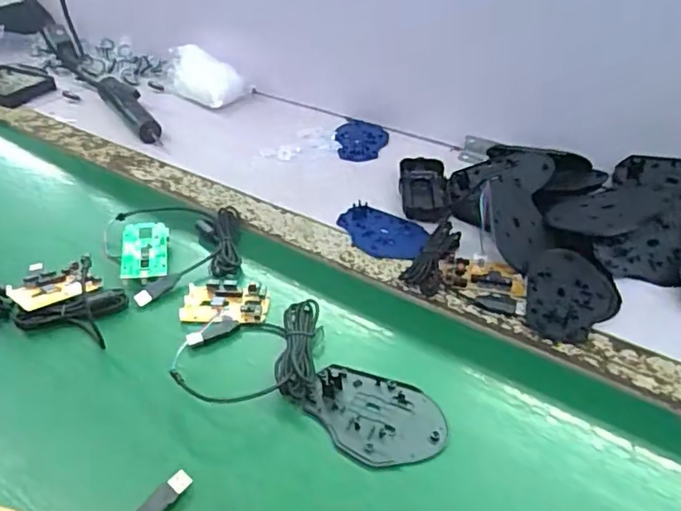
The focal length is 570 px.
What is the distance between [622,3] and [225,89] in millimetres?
530

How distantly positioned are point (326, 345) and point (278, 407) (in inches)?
2.89

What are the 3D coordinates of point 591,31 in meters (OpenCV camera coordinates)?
(0.304, -0.271, 0.717)

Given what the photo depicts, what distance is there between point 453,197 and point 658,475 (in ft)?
1.14

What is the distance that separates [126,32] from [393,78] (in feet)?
1.68

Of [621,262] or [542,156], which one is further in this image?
[542,156]

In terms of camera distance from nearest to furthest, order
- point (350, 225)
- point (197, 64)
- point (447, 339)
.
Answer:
point (447, 339) → point (350, 225) → point (197, 64)

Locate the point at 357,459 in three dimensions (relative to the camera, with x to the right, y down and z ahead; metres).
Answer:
(0.012, 0.146, 0.409)

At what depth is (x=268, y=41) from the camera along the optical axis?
0.96 meters

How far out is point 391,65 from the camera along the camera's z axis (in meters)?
0.90

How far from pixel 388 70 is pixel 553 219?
0.43m

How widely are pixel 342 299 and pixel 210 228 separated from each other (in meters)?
0.18

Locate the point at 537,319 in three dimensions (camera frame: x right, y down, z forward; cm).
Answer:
(17.1, 5.6, 51.0)

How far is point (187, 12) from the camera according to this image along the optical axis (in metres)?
0.97

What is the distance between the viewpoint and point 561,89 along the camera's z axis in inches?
31.03

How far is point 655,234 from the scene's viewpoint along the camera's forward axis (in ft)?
1.88

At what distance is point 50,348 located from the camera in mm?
492

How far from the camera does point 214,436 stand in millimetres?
423

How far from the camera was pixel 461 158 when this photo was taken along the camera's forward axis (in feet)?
2.55

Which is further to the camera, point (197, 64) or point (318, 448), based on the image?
point (197, 64)

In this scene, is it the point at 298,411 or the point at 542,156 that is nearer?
the point at 298,411

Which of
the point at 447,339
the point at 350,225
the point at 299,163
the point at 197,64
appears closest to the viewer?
the point at 447,339

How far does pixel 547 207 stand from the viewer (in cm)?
60.5
